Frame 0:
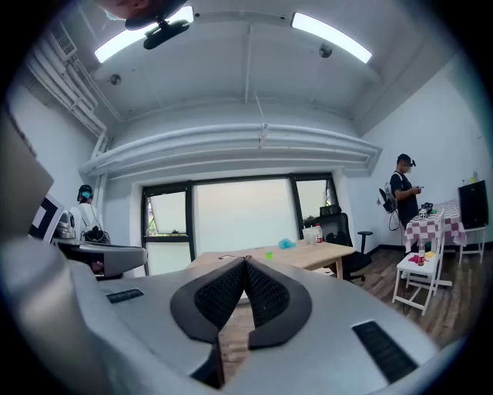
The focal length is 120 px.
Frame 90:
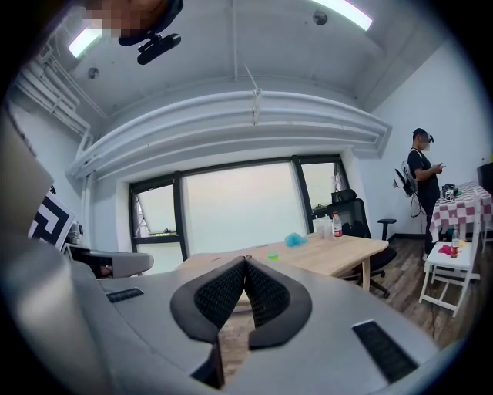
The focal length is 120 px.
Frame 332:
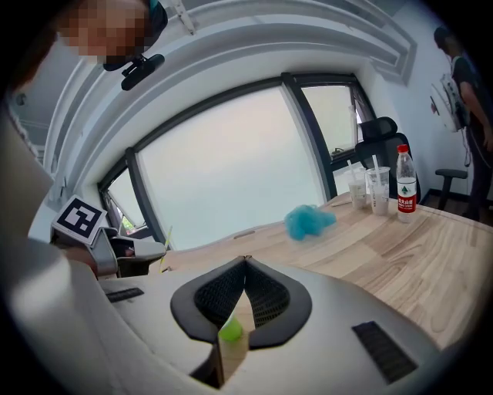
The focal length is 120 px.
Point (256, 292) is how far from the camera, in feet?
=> 0.3 ft.
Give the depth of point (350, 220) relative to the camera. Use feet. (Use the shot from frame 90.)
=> 3.6 ft.
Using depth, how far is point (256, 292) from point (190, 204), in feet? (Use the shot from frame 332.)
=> 3.3 ft.
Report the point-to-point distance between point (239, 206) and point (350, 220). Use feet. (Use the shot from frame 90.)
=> 4.5 ft.
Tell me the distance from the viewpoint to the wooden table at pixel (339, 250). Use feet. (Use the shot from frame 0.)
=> 2.4 ft.
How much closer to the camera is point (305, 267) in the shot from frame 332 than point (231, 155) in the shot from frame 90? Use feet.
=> 3.4 ft.
